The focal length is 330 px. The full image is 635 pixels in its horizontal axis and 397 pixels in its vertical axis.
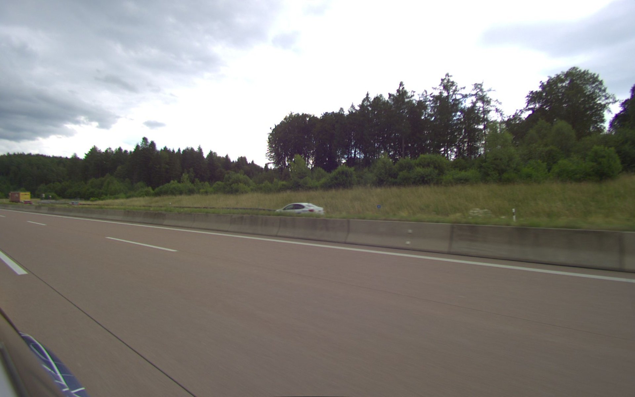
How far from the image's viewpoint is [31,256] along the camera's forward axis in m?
9.40

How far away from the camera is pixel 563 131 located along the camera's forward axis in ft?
159

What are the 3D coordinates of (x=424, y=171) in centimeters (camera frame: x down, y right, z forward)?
(-320, 1409, 4165)

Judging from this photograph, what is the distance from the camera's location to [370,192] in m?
41.8

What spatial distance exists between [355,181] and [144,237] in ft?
121

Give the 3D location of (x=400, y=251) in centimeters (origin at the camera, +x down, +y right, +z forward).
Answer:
(154, 259, 971)

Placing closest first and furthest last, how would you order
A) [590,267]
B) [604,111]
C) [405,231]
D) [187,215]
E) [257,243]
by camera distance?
[590,267]
[405,231]
[257,243]
[187,215]
[604,111]

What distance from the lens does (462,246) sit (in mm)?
8855

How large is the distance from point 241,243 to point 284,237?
2.05 metres

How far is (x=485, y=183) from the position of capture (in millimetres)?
36684

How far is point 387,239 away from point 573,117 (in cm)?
8650

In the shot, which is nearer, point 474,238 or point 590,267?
point 590,267

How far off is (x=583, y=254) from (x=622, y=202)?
23.3m

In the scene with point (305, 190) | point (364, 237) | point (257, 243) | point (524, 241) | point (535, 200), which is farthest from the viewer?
point (305, 190)

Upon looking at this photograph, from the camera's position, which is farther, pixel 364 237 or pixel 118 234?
pixel 118 234

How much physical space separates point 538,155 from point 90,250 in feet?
168

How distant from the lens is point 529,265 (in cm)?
742

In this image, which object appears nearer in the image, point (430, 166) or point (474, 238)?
point (474, 238)

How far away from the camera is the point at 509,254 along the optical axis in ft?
26.5

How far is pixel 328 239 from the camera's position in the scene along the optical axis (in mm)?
11851

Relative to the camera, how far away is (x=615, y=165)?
28125 mm

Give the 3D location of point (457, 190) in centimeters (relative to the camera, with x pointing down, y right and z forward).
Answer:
(-78, 1548, 3524)

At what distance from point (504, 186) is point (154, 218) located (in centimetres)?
3067
